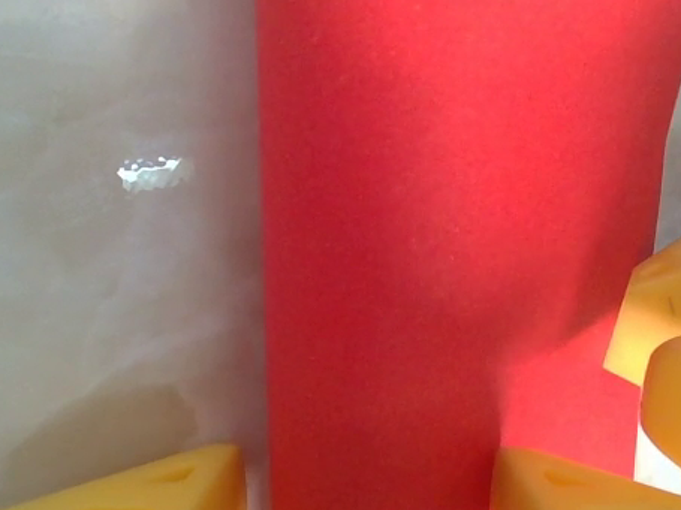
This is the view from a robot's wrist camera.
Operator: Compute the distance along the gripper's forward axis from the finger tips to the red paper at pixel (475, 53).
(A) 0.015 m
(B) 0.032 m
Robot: B
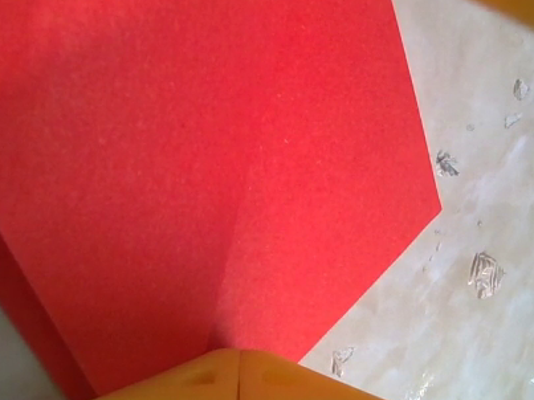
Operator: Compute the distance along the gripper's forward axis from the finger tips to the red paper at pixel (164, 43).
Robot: 0.011 m.
